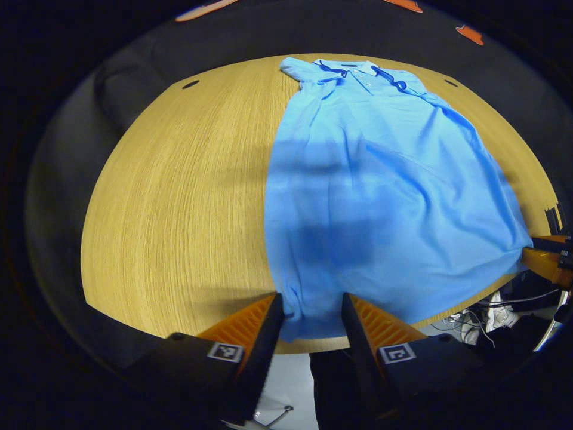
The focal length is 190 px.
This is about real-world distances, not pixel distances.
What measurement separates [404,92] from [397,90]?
0.045 feet

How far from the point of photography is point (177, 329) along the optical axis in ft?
0.47

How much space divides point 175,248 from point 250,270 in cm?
8.9

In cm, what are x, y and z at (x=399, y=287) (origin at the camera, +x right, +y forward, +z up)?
(9.3, 13.0, -7.0)

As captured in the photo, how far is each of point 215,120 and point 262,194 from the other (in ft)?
0.61

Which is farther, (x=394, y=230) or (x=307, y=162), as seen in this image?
(x=307, y=162)

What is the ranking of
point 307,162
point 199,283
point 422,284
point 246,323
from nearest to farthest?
point 246,323, point 422,284, point 199,283, point 307,162

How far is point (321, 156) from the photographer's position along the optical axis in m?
0.19

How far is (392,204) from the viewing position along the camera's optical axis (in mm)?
158

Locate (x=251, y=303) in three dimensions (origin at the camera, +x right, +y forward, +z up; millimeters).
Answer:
(-33, 149, -87)

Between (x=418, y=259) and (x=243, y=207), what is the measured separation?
173mm

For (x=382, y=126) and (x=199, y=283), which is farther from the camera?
(x=382, y=126)

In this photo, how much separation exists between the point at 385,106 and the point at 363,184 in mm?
187

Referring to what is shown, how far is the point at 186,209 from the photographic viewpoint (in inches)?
7.57

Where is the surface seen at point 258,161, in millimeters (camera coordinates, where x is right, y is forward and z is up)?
(-33, 204, 67)

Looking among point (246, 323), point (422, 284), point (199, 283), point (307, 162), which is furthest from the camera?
point (307, 162)

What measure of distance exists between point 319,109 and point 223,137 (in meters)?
0.14

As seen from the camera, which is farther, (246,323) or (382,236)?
(382,236)

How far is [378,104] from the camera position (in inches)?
8.93

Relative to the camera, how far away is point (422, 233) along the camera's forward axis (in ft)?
0.47

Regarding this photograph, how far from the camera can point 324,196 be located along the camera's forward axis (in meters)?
0.17

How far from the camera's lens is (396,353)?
0.171 feet

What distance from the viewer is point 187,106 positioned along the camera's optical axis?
304 mm
